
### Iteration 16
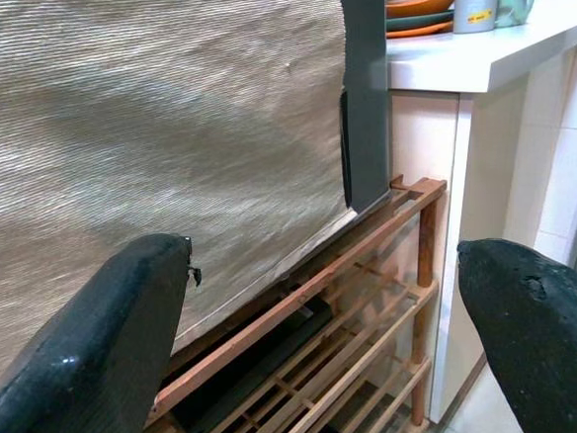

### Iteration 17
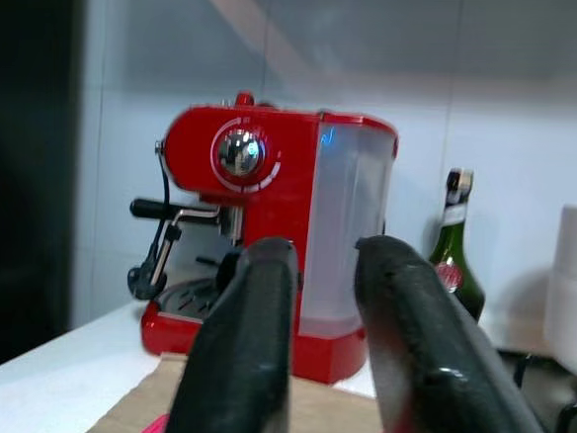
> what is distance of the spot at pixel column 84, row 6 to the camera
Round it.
approximately 66 cm
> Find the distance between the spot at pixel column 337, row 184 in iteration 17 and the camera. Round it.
approximately 39 cm
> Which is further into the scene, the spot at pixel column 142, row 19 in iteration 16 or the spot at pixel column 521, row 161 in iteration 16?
the spot at pixel column 521, row 161 in iteration 16
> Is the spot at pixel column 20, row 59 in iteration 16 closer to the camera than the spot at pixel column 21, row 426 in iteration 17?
yep
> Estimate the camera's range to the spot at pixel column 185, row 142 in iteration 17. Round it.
approximately 41 cm
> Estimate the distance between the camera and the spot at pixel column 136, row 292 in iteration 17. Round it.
approximately 48 cm
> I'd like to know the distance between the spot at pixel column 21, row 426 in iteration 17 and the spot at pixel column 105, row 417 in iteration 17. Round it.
approximately 6 cm
